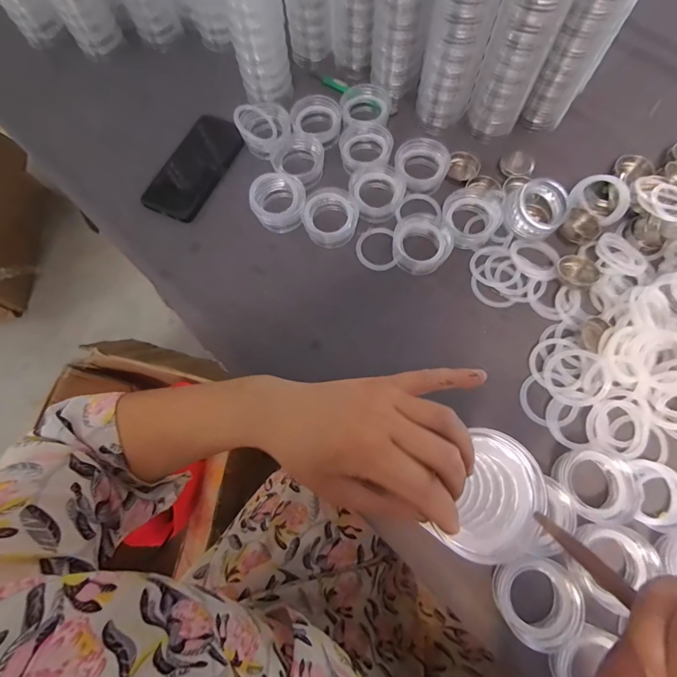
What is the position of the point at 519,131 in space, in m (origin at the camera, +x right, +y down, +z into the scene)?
(0.261, -0.298, 0.538)

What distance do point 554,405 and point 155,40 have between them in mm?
770

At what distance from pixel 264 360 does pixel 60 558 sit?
238 mm

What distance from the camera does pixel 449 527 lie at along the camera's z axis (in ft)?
0.649

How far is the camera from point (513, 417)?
1.289 ft

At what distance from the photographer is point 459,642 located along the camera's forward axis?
53.2 centimetres

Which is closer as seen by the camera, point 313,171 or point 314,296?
point 314,296

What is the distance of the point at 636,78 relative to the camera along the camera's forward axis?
1.676ft

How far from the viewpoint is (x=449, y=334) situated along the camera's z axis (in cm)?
42.8

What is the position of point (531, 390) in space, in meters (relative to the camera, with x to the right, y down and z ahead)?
(0.208, 0.056, 0.402)

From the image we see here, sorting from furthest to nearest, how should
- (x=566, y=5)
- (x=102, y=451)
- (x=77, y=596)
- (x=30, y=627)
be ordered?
(x=566, y=5)
(x=102, y=451)
(x=77, y=596)
(x=30, y=627)

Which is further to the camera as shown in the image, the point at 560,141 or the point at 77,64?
the point at 77,64

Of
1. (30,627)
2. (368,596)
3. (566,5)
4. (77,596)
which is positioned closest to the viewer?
(30,627)

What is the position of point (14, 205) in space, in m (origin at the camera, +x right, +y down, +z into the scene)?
(-0.972, -0.400, 1.121)

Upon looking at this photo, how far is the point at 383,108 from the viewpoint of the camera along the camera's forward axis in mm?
509

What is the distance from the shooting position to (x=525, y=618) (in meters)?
0.318

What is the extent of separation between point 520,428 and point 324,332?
234mm

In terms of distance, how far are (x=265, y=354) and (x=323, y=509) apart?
0.746ft

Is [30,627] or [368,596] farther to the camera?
[368,596]

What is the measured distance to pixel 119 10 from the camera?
22.53 inches

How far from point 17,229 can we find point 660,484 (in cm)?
158.2

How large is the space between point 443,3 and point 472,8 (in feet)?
0.105

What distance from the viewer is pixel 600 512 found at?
0.355m
